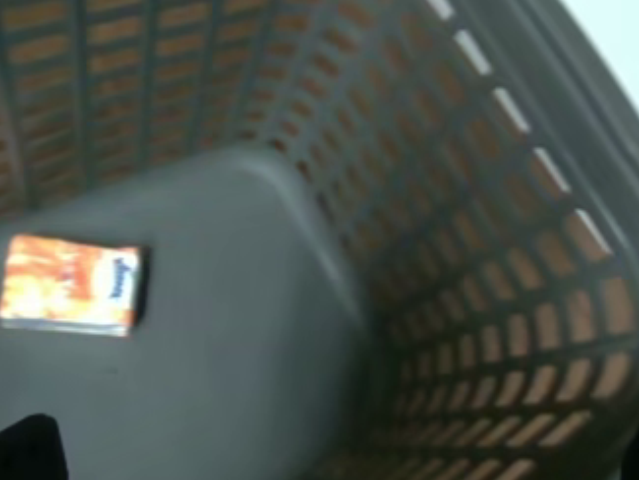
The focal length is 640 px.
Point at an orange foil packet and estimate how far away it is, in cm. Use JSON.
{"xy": [73, 282], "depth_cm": 38.2}
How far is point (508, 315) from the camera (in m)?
0.357
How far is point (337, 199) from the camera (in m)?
0.459
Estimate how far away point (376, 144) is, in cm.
40.1
